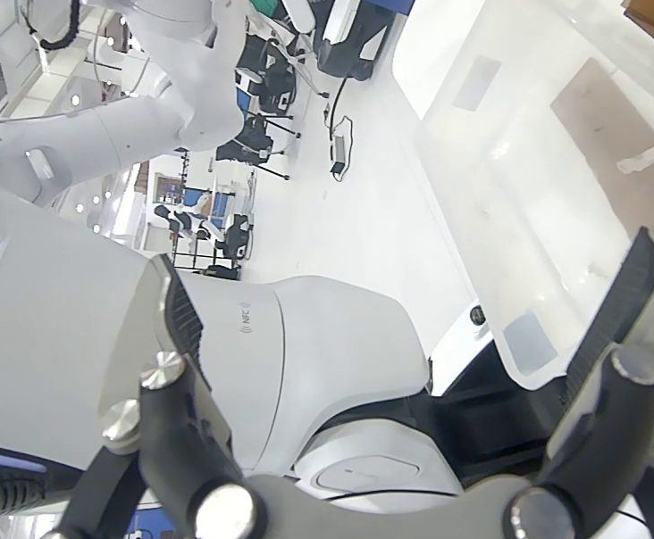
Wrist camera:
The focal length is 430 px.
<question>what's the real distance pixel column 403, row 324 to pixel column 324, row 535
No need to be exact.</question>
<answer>Best guess: 52 centimetres.</answer>
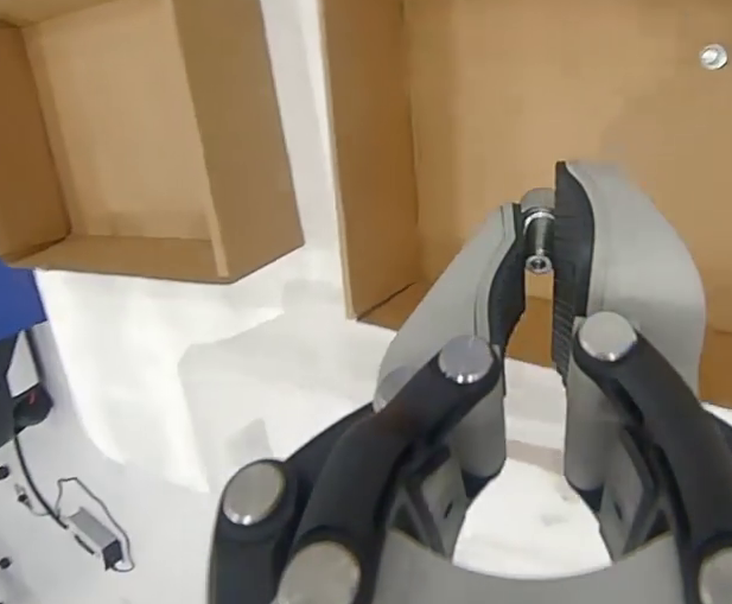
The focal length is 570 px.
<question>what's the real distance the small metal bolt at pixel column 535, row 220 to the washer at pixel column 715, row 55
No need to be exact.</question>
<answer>Best guess: 19 centimetres.</answer>
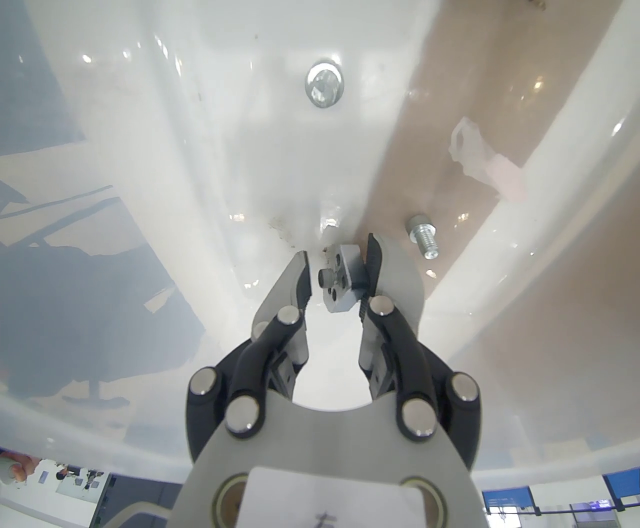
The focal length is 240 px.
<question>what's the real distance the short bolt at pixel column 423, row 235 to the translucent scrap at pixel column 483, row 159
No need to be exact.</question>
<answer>Best guess: 4 centimetres.</answer>
